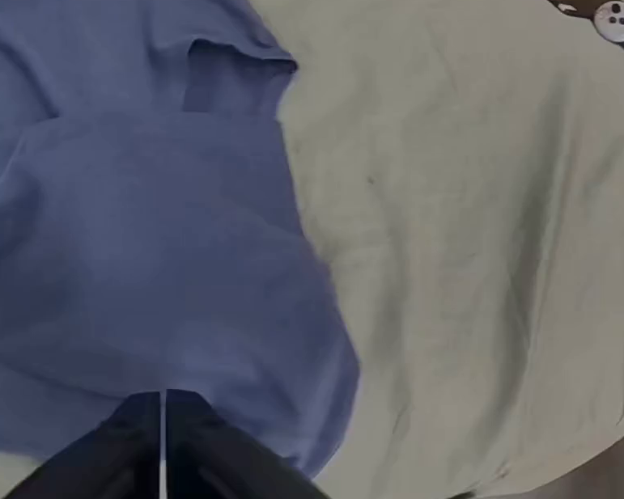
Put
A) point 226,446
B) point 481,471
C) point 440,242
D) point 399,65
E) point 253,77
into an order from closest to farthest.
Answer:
point 226,446 → point 481,471 → point 440,242 → point 253,77 → point 399,65

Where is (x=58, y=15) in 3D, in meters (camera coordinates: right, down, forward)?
(-0.205, -0.202, 0.313)

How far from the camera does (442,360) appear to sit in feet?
0.78

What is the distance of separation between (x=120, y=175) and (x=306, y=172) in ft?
0.37

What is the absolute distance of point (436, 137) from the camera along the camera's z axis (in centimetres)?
32.4

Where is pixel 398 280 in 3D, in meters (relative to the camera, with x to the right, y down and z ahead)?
(0.049, 0.017, 0.257)

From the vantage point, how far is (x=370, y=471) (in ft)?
0.67

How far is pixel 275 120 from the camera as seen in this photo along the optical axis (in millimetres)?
295

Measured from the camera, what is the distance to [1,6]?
309mm

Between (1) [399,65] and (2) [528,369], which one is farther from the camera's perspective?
(1) [399,65]

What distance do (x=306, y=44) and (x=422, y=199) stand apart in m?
0.17

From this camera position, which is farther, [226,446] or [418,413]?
[418,413]

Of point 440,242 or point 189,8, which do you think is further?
point 189,8

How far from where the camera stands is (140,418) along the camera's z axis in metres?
0.09

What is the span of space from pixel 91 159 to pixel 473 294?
23.1 centimetres

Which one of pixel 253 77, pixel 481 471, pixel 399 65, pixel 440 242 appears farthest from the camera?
pixel 399 65

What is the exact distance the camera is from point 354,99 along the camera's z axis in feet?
1.08

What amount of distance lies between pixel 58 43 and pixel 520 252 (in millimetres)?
368

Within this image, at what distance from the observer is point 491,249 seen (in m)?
0.28

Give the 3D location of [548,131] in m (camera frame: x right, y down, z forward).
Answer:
(0.206, -0.091, 0.360)

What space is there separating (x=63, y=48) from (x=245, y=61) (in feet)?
0.47

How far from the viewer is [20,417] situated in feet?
0.56

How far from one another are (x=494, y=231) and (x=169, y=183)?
0.667 ft
